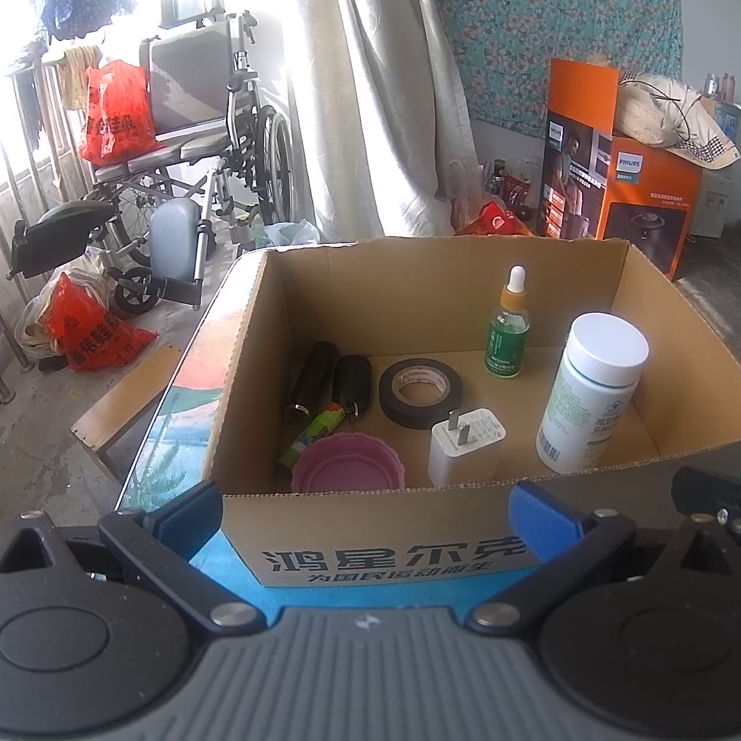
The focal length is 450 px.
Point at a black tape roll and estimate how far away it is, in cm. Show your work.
Position in the image: (420, 392)
Edges: (378, 393), (463, 393)
Span in pixels = 463 - 378 = 85 px
Physical span ~ 6.7 cm
Depth = focal length * physical span / span in pixels = 450 * 6.7 / 85 = 35.5 cm
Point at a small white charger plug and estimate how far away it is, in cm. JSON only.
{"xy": [467, 447], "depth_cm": 26.3}
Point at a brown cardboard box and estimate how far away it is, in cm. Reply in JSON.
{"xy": [380, 550], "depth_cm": 21.1}
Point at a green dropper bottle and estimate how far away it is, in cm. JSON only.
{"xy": [508, 332], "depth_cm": 34.4}
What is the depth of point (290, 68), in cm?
103.2
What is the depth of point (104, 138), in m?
0.989
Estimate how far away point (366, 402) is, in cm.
35.1
